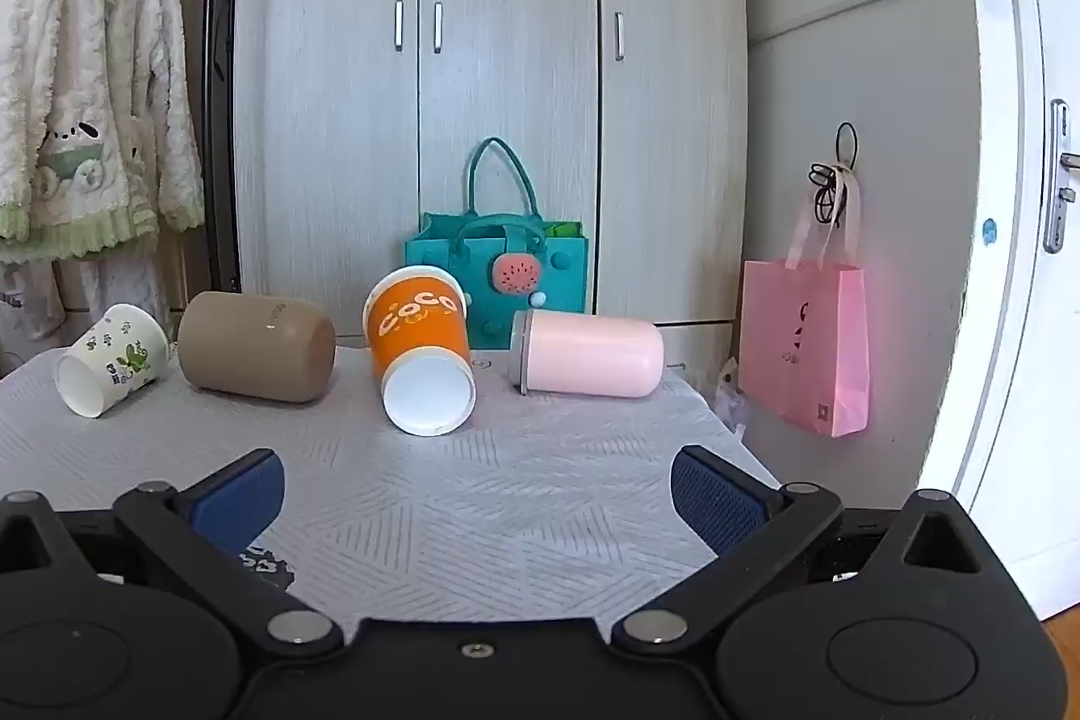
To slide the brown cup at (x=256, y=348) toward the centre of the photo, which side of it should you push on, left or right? left
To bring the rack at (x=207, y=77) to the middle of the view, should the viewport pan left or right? left
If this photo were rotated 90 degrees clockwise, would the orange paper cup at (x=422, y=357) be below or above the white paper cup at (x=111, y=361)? below
